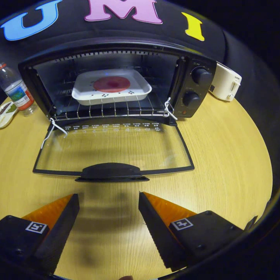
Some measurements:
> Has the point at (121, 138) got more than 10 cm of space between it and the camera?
Yes
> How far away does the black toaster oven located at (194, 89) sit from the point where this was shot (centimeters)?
20.2 cm
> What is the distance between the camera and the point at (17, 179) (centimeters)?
13.5 cm
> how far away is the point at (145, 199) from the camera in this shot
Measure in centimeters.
12.8 cm
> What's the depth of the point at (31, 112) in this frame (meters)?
0.229 m
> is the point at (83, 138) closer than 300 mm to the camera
Yes
